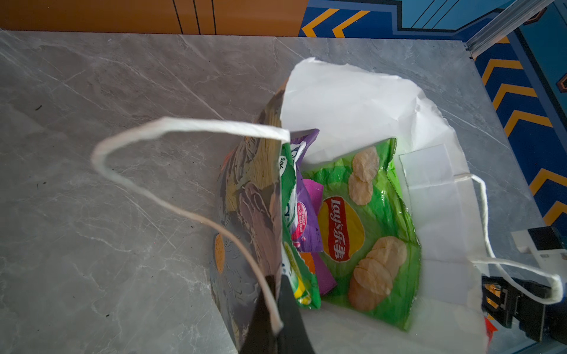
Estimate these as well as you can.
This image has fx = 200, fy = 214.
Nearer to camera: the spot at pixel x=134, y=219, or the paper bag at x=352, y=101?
The paper bag at x=352, y=101
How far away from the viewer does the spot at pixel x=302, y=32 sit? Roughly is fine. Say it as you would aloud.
Fifty centimetres
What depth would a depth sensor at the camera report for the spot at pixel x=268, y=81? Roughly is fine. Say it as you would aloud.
Forty-four centimetres
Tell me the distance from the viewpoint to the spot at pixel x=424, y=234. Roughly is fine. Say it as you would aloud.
Nineteen centimetres
